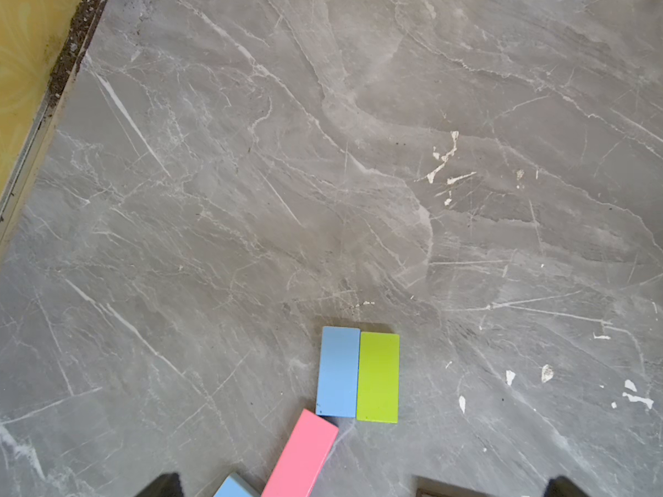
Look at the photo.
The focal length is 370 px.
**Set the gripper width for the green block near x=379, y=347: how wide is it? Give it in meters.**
It measures about 0.029 m.

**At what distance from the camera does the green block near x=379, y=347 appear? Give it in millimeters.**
About 277 mm.

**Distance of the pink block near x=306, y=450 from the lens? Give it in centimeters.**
25.4 cm, roughly.

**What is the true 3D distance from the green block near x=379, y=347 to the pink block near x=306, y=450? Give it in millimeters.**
Straight line: 85 mm.

